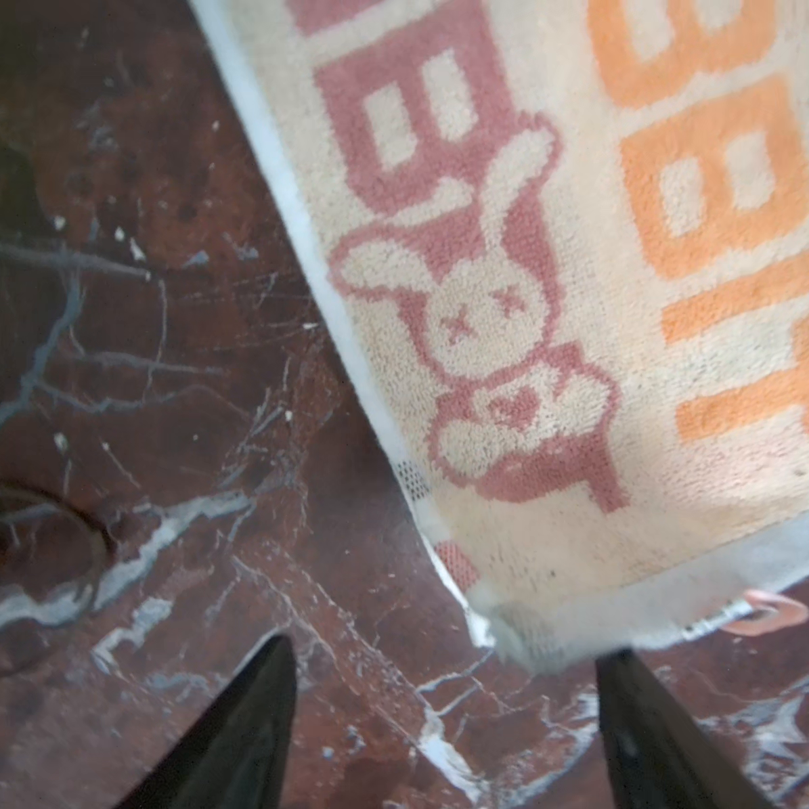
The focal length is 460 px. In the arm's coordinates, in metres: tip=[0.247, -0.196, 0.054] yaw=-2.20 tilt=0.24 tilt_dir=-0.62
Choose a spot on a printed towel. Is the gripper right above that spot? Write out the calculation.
Printed towel: at (699, 249)
Spot straight below the gripper: (442, 548)
Offset right in the picture ≈ 0.067 m
Offset up in the picture ≈ 0.081 m
Picture right, in the arm's axes = (cos(yaw), sin(yaw)) = (cos(-2.20), sin(-2.20)) = (-0.589, -0.808)
Picture up, in the arm's axes = (-sin(yaw), cos(yaw)) = (0.808, -0.589)
Move = offset right × picture right + offset up × picture up = 0.067 × (-0.589, -0.808) + 0.081 × (0.808, -0.589) = (0.026, -0.102) m
Goal = tip + move = (0.247, -0.196) + (0.026, -0.102) = (0.273, -0.298) m
Length of the move = √(0.026² + (-0.102)²) = 0.105 m
Lined up (within 0.02 m)? 0.105 ≥ 0.02, so no
